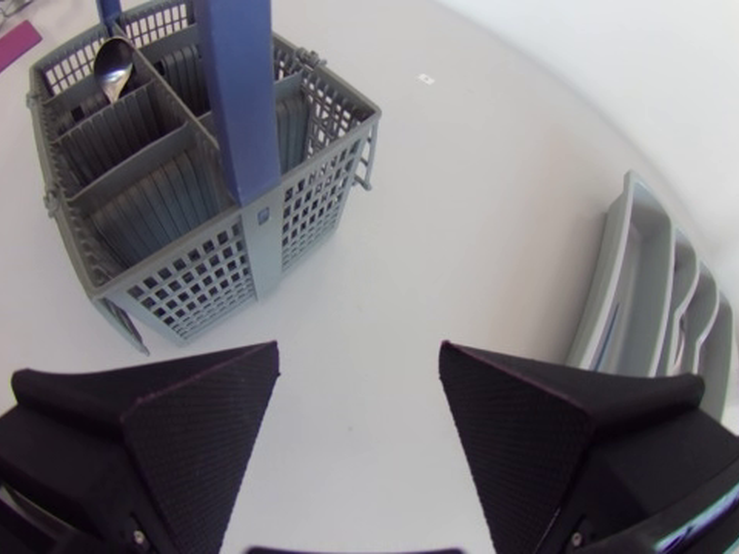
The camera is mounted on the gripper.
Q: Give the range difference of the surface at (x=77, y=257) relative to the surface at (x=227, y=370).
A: Approx. 2.2 centimeters.
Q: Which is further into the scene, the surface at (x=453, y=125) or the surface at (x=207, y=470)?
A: The surface at (x=453, y=125).
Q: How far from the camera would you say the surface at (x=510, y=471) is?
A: Approx. 6.7 centimeters.
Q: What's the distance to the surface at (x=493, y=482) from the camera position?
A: Approx. 7.5 centimeters.
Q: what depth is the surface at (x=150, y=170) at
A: Approx. 13.9 centimeters.
